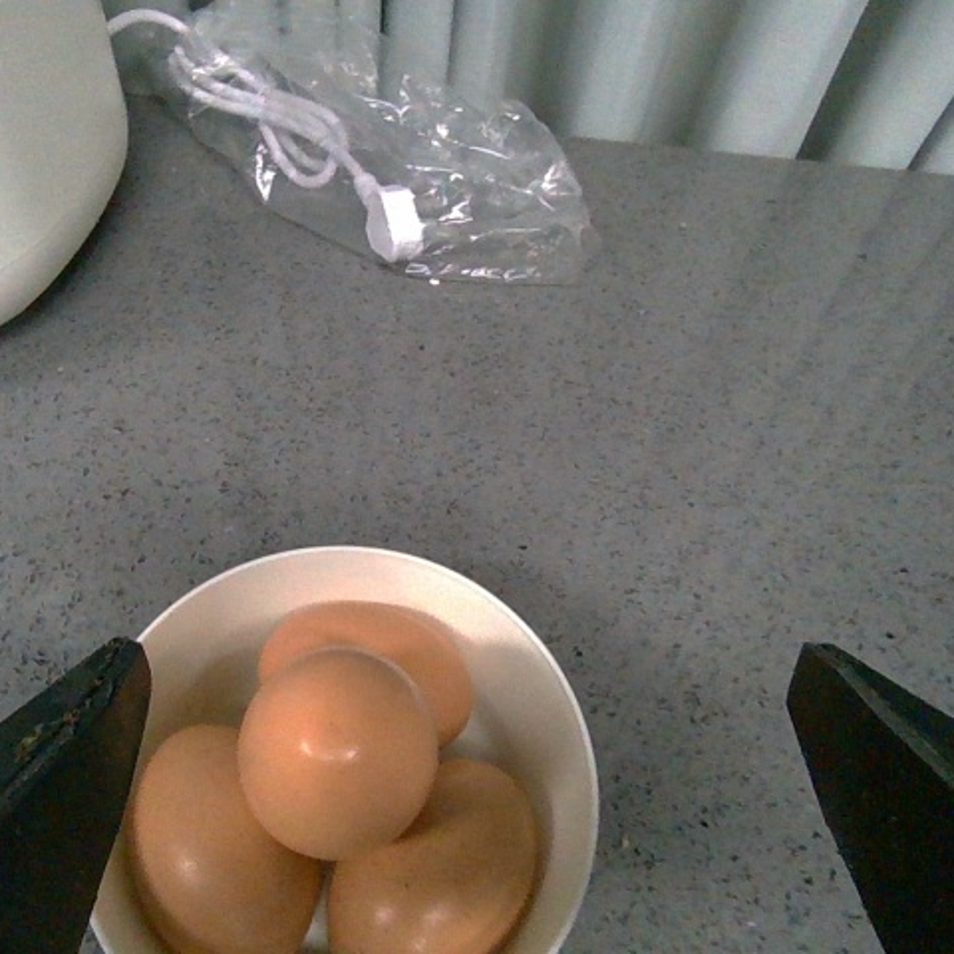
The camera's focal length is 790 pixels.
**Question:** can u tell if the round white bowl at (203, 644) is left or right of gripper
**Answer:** Left.

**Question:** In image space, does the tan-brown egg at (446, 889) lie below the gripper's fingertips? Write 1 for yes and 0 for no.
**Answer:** 1.

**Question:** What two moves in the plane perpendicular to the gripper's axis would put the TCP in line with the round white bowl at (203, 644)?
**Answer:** Left 6cm, then down 7cm.

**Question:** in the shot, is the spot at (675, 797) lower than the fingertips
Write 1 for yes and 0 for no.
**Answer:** 1.

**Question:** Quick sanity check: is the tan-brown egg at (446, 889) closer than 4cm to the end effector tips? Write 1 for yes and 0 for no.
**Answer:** 0

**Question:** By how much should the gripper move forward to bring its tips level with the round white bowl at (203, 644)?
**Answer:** Approximately 8cm.

